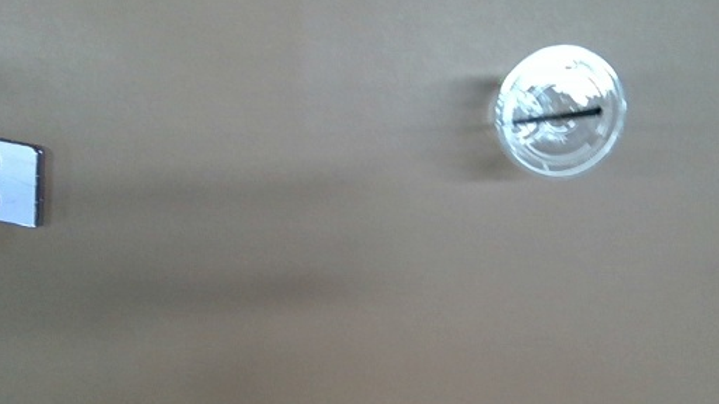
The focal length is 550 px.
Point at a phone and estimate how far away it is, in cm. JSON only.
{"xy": [2, 181], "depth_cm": 56.1}
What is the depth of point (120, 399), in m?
0.641
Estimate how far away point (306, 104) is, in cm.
54.9
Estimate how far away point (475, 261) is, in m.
0.588
